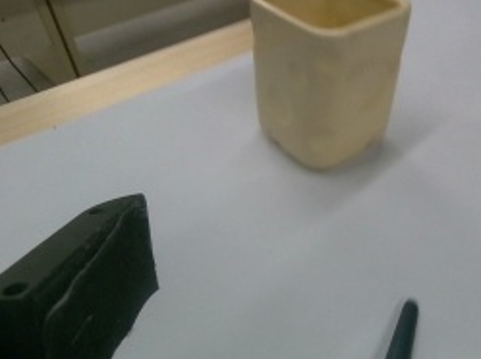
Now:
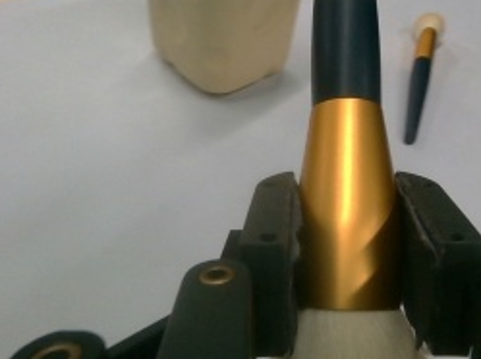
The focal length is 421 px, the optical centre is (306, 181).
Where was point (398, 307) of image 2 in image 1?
out of view
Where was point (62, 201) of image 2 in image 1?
[189, 282]
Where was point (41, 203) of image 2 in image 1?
[172, 284]
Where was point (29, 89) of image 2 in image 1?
[158, 174]
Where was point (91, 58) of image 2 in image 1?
[207, 141]
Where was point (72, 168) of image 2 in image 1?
[196, 249]
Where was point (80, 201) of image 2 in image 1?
[204, 282]
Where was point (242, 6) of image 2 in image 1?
[345, 90]
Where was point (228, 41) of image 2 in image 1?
[332, 121]
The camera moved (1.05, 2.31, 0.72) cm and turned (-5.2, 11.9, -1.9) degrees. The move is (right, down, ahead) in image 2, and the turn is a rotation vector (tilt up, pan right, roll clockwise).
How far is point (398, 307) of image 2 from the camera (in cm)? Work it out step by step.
Same point in image 1: out of view, so can't triangulate
Depth ≈ 8.2 cm
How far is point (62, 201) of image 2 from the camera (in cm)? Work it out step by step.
Same point in image 1: (189, 282)
Lens distortion: small
Without the rotation = (189, 282) rotated by (5.2, -11.9, 1.9) degrees = (88, 243)
Parallax in y = 243 − 201 = 42 px
Pixels from centre = 243 − 181 = 62 px
Depth = (focal length × move down − pixels from centre × move ahead) ÷ parallax = (421 × 2.31 − 62 × 0.72) ÷ 42 = (972.51 − 44.64) ÷ 42 = 927.87 ÷ 42 = 22.1 cm
